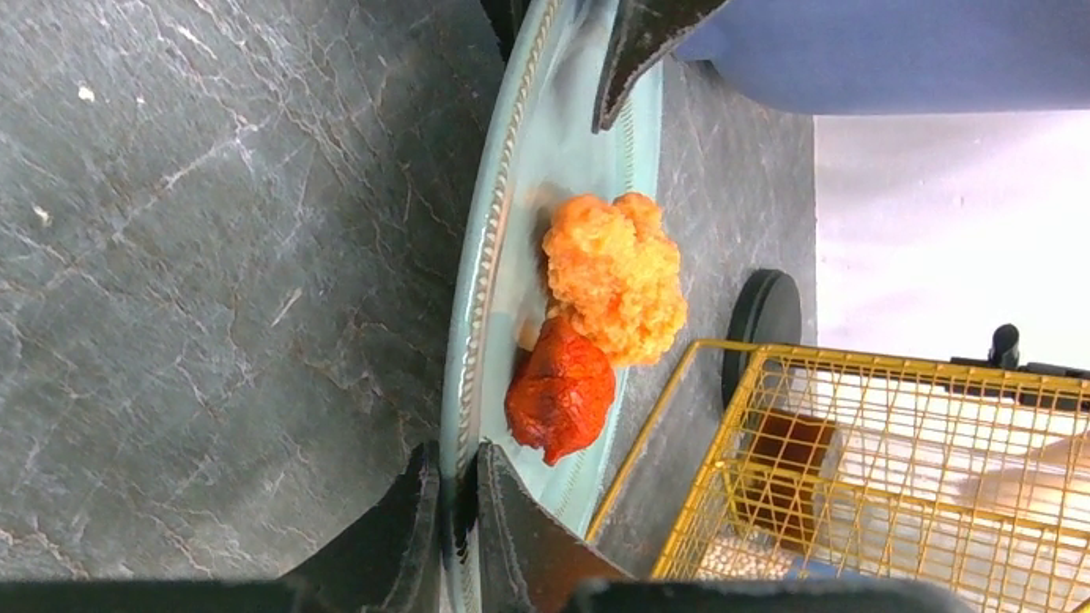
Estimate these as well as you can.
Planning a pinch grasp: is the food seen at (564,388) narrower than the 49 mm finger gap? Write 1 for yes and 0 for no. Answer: 1
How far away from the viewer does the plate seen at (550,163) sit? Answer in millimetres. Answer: The camera is 202 mm from the plate seen at (550,163).
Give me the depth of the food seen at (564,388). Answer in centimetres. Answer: It's about 18.3 cm away.
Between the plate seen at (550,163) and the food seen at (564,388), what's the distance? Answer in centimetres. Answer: It's about 6.9 cm.
